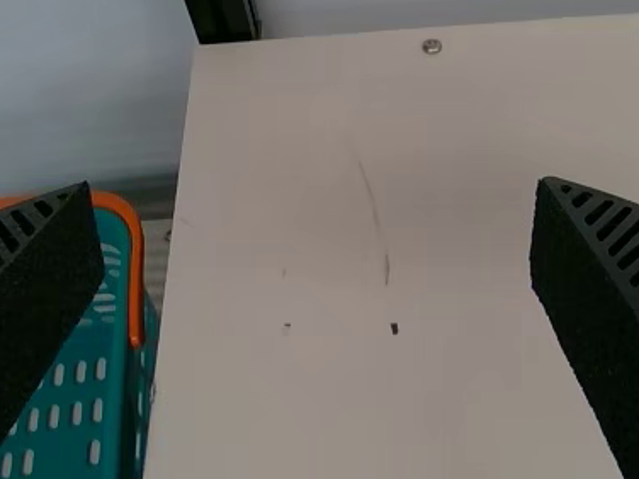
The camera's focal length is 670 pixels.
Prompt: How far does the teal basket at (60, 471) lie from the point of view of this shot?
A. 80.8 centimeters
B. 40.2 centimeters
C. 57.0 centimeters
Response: C

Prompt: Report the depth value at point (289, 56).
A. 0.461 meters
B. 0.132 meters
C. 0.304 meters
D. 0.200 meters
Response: A

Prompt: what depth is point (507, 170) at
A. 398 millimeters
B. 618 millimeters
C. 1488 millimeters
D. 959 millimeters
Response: A

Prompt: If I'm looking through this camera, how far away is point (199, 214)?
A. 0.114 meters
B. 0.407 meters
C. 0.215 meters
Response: B

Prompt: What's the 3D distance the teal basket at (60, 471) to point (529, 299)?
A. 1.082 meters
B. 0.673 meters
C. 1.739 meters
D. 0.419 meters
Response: D

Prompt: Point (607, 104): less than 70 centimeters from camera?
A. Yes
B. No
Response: A

